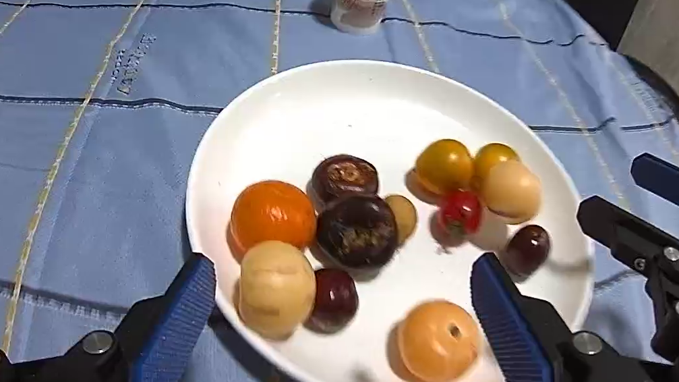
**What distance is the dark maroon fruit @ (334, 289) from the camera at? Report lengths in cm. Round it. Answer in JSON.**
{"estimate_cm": 19}

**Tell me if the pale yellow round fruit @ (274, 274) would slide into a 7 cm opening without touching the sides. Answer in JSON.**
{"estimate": true}

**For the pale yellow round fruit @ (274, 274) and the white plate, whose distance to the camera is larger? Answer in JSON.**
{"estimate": "white plate"}

